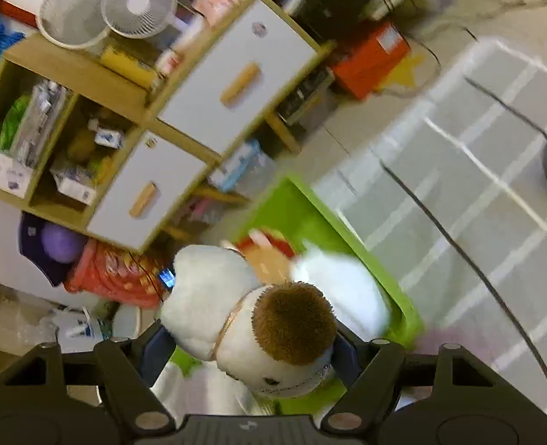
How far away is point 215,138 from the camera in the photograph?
78.7cm

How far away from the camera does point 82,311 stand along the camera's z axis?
133.5cm

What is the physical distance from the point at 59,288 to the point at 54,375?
157.9cm

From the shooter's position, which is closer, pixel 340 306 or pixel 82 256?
pixel 340 306

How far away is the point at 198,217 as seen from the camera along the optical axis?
1036 millimetres

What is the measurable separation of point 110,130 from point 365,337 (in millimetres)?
794

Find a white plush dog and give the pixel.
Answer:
(271, 333)

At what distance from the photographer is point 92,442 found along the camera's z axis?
4.1cm

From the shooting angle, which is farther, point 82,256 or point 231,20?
point 82,256

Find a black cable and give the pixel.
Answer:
[473, 264]

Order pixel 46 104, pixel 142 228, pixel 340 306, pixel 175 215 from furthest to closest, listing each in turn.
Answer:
pixel 175 215, pixel 142 228, pixel 46 104, pixel 340 306

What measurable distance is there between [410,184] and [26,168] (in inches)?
33.21

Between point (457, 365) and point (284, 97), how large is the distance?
2.701 ft

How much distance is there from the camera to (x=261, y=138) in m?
0.905

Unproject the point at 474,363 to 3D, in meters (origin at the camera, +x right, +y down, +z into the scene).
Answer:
(0.056, 0.037, 0.071)

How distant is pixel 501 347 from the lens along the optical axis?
7.38 inches

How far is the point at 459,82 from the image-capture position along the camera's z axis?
290 millimetres

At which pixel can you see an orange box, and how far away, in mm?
(370,59), 749 mm

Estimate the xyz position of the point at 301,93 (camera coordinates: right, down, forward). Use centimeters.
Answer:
(7.5, -33.2, 79.5)

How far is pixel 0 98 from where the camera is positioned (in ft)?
1.752
